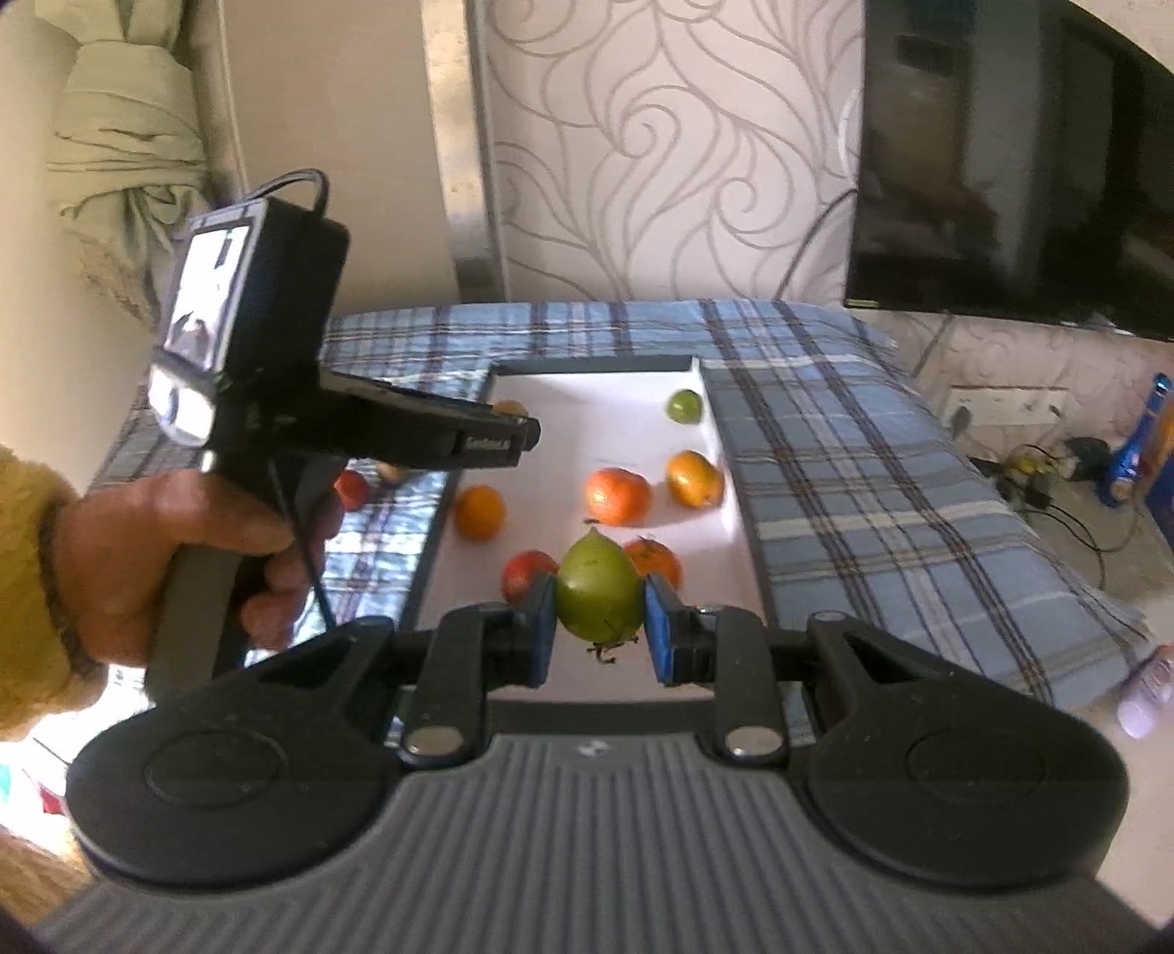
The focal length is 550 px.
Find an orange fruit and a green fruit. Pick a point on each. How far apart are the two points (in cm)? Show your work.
Orange fruit: at (478, 514), depth ≈ 31.8 cm
Green fruit: at (596, 584), depth ≈ 12.2 cm
Offset across the image ≈ 7.0 cm
Depth offset = 31.8 − 12.2 = 19.6 cm
Distance = √(offset across the image² + depth offset²) = √(7.0² + 19.6²) = 20.8 cm
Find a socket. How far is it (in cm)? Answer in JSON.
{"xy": [992, 405], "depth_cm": 81.9}
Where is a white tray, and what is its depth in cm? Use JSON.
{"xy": [596, 419], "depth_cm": 43.0}
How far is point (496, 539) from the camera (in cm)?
33.0
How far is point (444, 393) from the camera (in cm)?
48.6
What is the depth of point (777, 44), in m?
0.512
